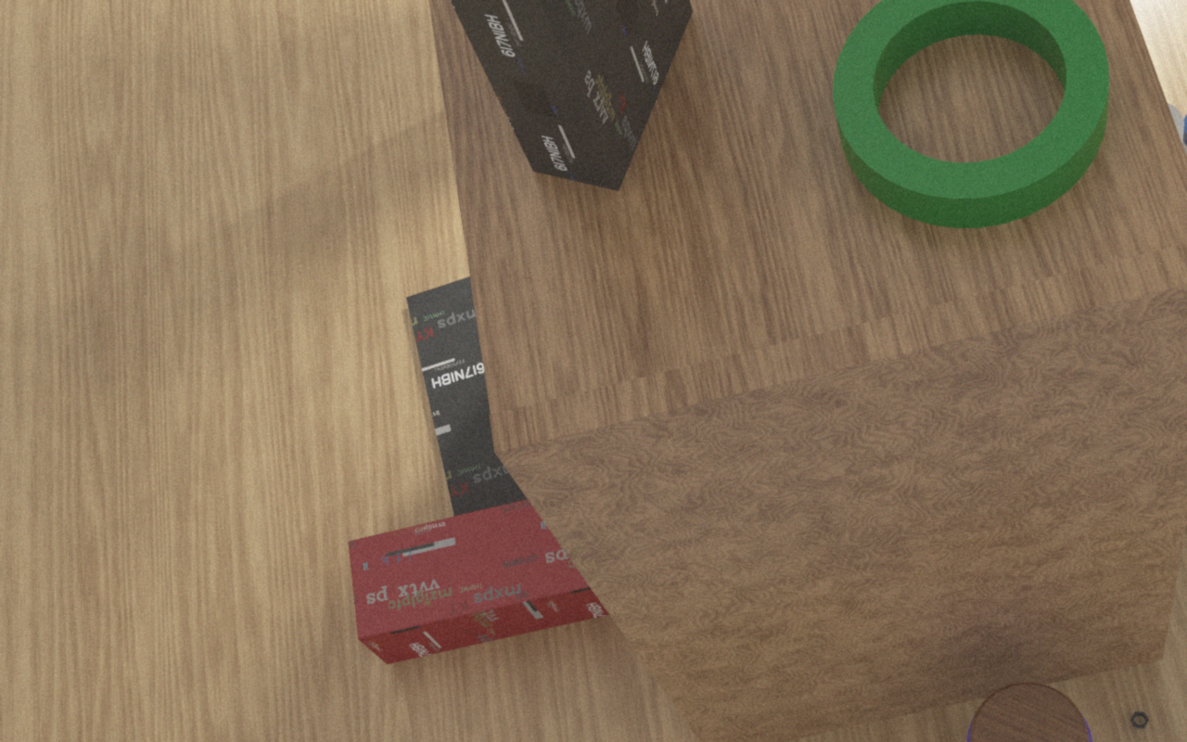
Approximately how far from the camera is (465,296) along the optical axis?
1396 mm

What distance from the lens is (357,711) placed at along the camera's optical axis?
1290 millimetres

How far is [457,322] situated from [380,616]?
9.73 inches

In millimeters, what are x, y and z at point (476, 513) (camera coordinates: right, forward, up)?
(-79, 1263, -96)

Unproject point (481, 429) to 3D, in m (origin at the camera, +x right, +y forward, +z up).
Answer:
(-0.080, 1.346, -0.042)

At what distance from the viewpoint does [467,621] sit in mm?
1247

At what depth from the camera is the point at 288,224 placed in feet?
4.827

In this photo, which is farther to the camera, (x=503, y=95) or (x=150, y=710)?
(x=150, y=710)

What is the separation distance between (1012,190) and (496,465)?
26.13 inches

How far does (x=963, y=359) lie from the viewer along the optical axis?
2.448 feet

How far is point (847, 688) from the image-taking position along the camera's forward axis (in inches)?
44.53

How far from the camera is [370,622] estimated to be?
1247 millimetres

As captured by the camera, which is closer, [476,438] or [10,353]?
[476,438]

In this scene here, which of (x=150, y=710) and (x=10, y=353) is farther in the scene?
(x=10, y=353)

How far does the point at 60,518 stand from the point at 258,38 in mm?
431

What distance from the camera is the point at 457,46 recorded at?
33.17 inches

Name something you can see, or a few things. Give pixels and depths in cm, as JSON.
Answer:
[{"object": "box", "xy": [464, 583], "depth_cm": 124.3}]

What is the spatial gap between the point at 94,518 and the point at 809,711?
56.8cm
